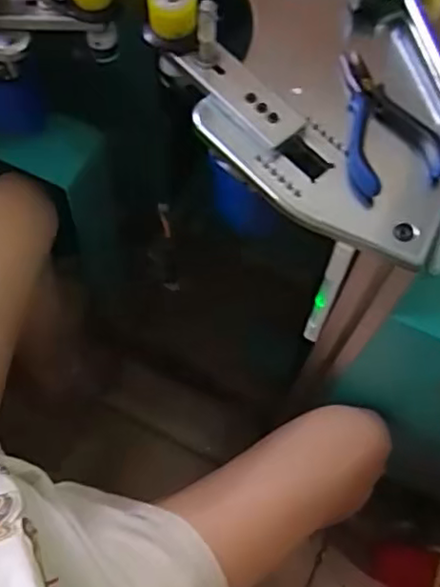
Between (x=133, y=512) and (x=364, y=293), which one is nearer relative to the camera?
(x=364, y=293)

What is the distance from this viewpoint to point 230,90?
47.7 cm

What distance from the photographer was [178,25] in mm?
478

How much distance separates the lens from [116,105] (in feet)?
2.402

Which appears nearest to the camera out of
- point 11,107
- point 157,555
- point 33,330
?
point 157,555

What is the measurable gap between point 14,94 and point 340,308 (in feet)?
1.444

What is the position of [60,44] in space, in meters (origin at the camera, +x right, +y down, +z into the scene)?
(-0.134, -0.207, 0.520)

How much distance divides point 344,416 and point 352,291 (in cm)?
20.3

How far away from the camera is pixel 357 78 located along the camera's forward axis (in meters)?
0.488

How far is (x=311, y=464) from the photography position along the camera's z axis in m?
0.615

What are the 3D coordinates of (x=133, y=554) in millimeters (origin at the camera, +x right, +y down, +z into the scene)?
(-78, 236, 545)

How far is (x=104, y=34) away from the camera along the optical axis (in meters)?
0.524

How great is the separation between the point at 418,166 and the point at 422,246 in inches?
2.43

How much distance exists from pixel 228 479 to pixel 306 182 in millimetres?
321

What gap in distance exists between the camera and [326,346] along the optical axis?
2.010ft

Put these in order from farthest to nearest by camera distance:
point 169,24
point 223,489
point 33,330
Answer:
point 33,330 → point 223,489 → point 169,24

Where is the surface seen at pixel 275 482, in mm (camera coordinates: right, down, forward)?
(54, 188, 613)

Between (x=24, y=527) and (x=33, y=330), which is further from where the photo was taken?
(x=33, y=330)

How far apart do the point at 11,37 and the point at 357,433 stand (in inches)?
18.93

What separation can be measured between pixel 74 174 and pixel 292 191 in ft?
1.049

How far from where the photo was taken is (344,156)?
1.537 feet

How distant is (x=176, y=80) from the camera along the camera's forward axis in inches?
20.78
